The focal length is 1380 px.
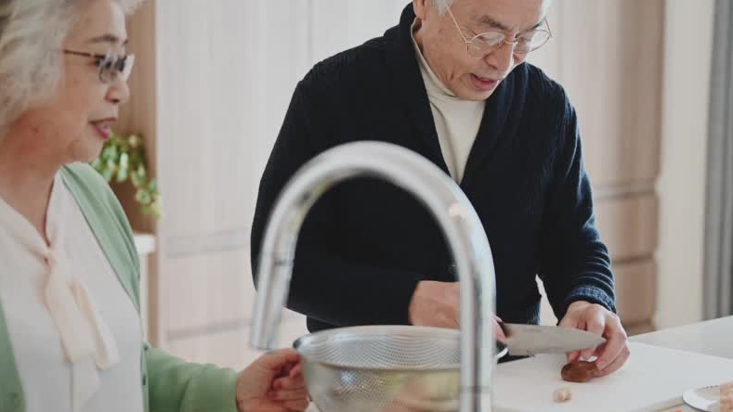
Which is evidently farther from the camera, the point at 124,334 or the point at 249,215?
the point at 249,215

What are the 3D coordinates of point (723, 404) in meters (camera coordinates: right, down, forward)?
(0.52, 0.29, 2.02)

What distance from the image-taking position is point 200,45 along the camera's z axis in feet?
13.6

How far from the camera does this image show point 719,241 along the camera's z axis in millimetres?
5380

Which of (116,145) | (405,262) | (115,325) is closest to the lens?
(115,325)

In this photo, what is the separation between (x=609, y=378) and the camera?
7.25 feet

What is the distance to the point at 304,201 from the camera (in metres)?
1.31

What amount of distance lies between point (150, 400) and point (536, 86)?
0.93 m

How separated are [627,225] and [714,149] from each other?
46cm

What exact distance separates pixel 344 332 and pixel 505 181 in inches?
26.9

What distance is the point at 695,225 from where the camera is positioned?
216 inches

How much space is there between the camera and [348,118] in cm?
244

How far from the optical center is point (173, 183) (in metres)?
4.13

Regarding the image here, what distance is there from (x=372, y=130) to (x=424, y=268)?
0.26 metres

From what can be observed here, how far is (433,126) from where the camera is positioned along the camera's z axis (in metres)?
2.43

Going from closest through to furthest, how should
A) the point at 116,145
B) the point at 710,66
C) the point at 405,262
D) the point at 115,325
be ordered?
the point at 115,325, the point at 405,262, the point at 116,145, the point at 710,66

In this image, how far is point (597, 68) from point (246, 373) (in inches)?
137

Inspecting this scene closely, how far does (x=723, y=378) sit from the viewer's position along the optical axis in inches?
87.1

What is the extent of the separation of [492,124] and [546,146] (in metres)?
0.13

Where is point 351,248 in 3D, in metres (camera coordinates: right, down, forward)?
(-0.03, 0.08, 2.47)

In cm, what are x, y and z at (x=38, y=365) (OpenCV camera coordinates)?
(-45, 22, 193)

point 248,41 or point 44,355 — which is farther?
point 248,41

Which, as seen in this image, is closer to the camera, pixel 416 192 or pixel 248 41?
pixel 416 192
